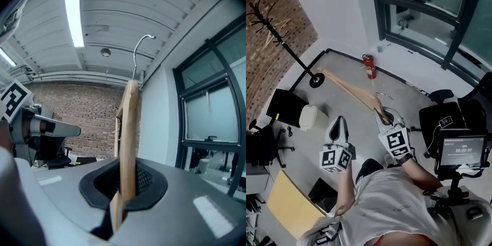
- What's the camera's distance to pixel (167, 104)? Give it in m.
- ~1.055 metres
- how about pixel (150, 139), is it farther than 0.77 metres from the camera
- yes
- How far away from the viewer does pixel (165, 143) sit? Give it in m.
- ~0.999 metres
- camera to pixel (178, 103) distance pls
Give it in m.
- ~1.043 metres
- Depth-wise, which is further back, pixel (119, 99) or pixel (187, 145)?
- pixel (119, 99)
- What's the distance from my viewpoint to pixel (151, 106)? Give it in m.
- ~1.545 metres
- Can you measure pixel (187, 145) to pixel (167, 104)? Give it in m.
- ~0.722 metres
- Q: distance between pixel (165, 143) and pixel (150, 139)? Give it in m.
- ~0.457 metres
